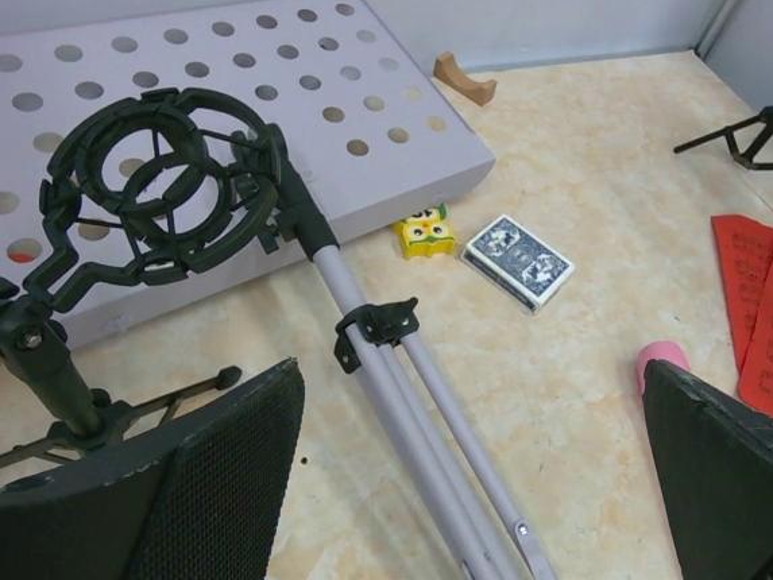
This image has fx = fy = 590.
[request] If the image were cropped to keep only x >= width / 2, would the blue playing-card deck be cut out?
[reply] no
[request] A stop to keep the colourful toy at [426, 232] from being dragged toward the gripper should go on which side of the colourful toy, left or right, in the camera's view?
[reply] right
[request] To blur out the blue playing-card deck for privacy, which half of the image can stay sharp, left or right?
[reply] left
